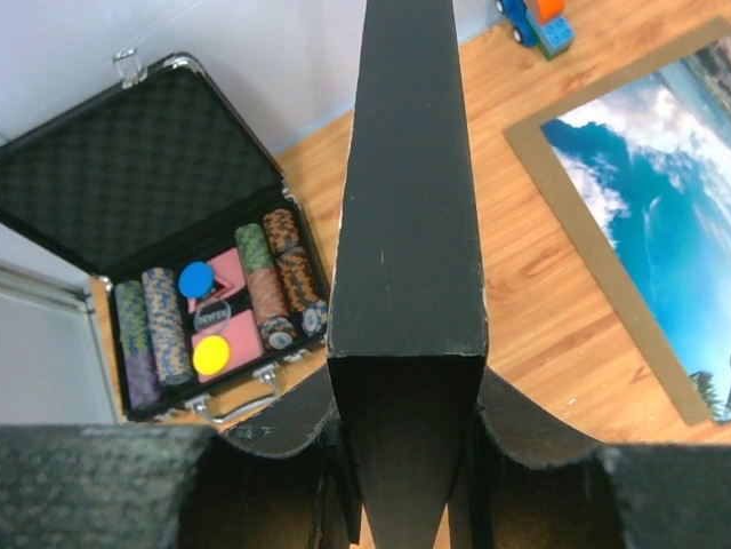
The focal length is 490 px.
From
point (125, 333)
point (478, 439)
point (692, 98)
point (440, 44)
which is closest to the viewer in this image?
point (478, 439)

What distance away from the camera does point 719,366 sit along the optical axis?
46.1cm

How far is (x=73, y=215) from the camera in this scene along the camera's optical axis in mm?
632

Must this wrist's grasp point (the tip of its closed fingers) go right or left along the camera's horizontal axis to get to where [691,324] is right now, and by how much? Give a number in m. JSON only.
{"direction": "right", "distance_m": 0.327}

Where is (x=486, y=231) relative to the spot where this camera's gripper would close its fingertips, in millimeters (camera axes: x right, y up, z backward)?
(135, 71, -447)

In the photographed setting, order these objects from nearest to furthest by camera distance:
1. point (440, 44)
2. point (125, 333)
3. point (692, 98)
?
point (440, 44) < point (692, 98) < point (125, 333)

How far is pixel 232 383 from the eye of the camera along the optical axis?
24.16 inches

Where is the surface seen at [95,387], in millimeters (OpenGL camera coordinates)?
(-391, -164, -752)

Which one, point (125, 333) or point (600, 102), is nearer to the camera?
point (600, 102)

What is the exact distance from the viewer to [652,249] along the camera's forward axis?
0.52 meters

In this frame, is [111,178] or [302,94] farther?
[302,94]

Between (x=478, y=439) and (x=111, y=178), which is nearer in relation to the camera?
(x=478, y=439)

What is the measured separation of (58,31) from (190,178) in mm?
191

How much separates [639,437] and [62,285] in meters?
0.81

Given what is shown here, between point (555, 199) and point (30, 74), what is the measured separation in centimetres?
57.7

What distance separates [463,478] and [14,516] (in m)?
0.06

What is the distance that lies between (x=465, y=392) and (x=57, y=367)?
0.79 metres

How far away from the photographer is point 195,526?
0.105ft

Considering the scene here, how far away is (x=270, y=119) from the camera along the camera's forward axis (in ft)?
2.29

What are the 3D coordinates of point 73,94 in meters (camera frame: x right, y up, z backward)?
(-0.313, 0.194, -0.561)

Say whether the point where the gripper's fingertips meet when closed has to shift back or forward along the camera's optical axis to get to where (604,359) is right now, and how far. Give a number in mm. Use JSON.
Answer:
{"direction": "forward", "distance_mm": 354}

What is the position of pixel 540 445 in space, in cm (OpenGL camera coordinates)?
(2.4, -2.4, -6.6)

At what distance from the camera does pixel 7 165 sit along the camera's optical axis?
55.8 centimetres

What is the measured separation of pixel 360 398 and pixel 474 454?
0.02m

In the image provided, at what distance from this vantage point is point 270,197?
26.24 inches

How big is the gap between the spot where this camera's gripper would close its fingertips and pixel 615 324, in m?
0.45

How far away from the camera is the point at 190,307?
0.68m
